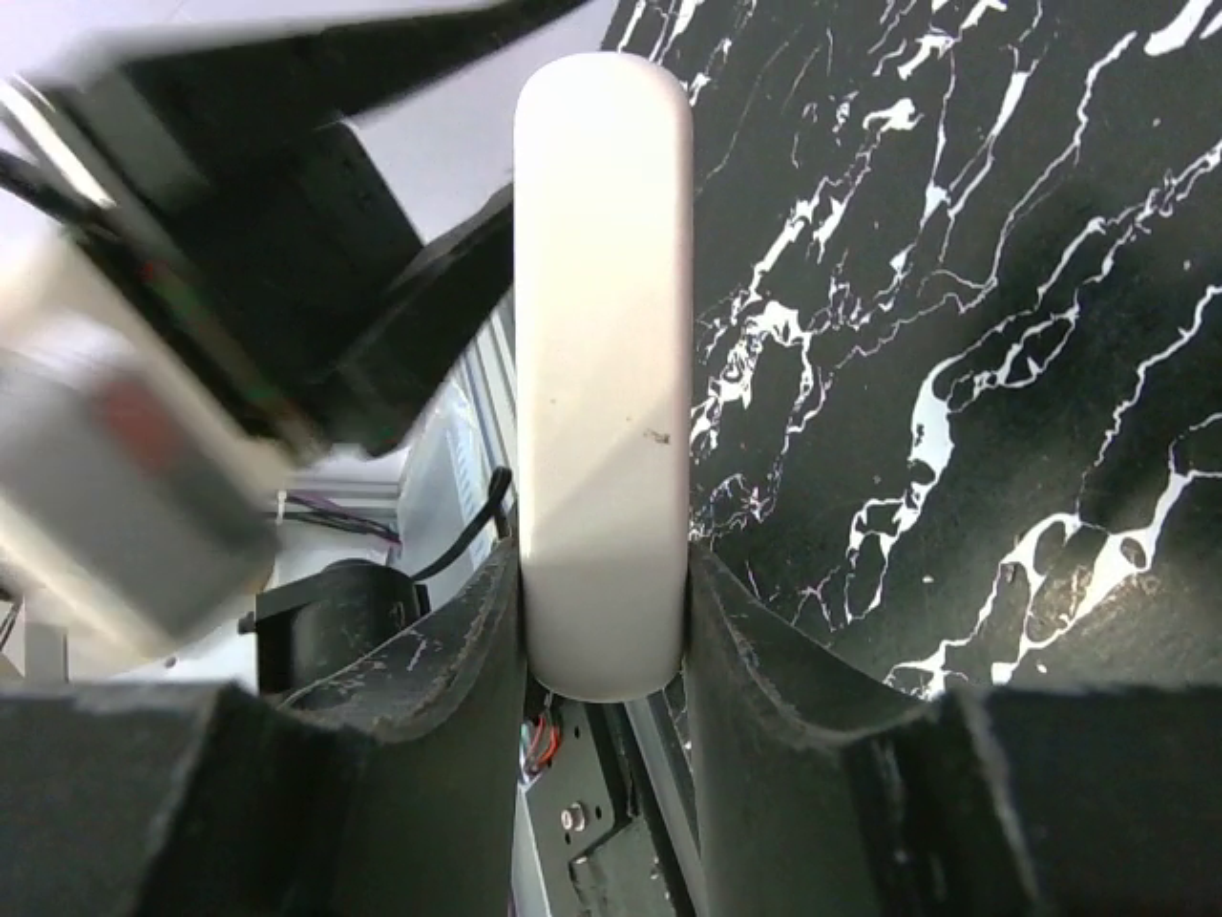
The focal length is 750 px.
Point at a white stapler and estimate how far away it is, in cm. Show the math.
Location: (600, 344)
Endpoints: (603, 54), (603, 702)
Size in pixels = 702 - 54 = 648 px
Real size ~ 10.1 cm
Depth = focal length * real size / size in pixels = 750 * 10.1 / 648 = 11.7 cm
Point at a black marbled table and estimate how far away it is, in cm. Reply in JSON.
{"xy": [917, 287], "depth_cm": 22.9}
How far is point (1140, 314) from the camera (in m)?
0.174
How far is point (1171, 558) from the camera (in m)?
0.166
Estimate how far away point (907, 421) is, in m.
0.230
